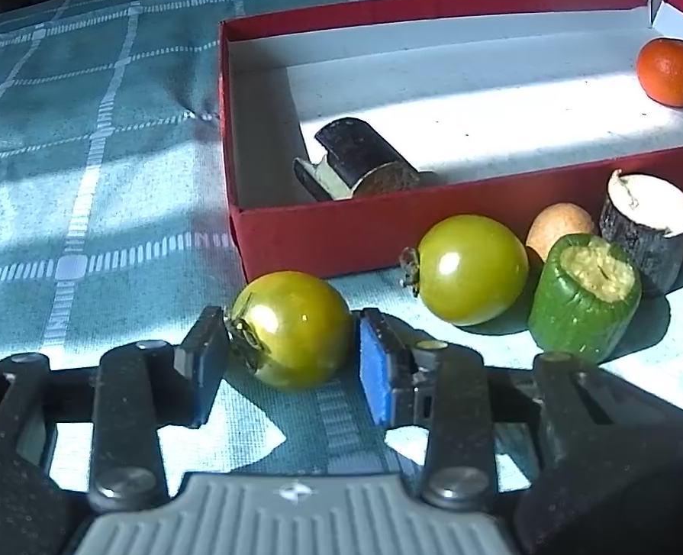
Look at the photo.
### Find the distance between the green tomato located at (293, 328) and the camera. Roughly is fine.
Close to 14 centimeters.

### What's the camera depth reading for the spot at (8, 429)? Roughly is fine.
About 7 centimeters from the camera.

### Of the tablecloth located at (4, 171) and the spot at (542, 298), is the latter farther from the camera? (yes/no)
no

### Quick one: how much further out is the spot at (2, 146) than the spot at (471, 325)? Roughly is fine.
10 centimeters behind.

